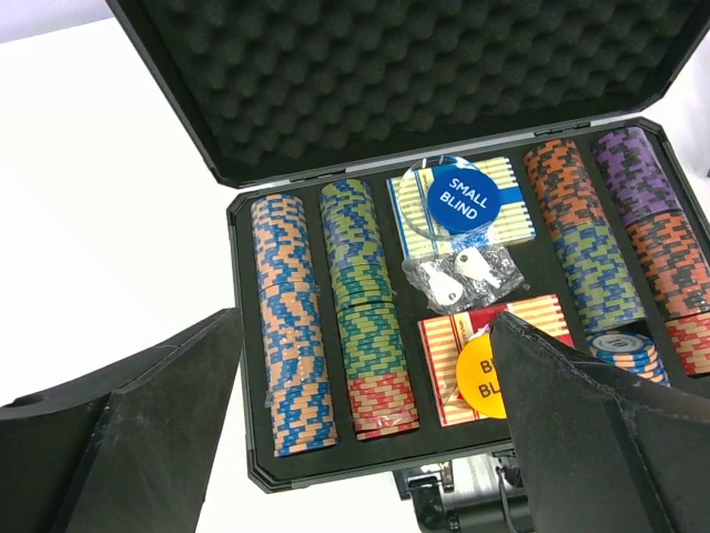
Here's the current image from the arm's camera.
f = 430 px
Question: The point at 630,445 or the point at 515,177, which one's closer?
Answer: The point at 630,445

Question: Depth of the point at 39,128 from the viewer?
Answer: ~0.437 metres

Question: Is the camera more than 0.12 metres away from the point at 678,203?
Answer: Yes

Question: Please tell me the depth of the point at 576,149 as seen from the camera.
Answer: ~0.308 metres

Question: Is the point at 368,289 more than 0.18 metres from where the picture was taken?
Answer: Yes

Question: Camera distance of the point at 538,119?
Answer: ~0.322 metres

